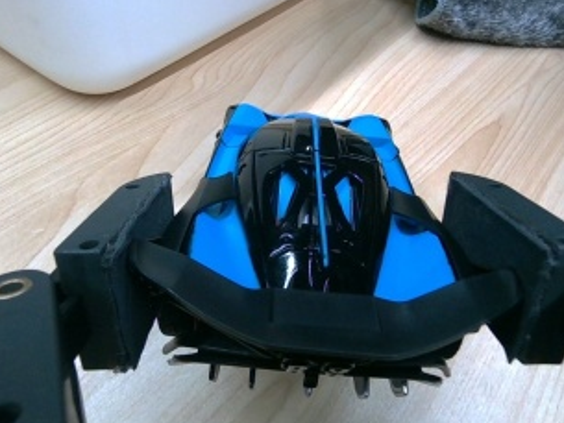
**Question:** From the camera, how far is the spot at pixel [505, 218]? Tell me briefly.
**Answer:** Along the camera's viewing axis, the spot at pixel [505, 218] is 0.082 m out.

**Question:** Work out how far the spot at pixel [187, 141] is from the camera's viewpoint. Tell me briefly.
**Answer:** The spot at pixel [187, 141] has a depth from the camera of 0.214 m.

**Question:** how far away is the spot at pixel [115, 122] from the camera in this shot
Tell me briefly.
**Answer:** The spot at pixel [115, 122] is at a depth of 0.221 m.

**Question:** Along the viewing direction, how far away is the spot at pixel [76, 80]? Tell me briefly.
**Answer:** The z-distance from the camera to the spot at pixel [76, 80] is 0.217 m.

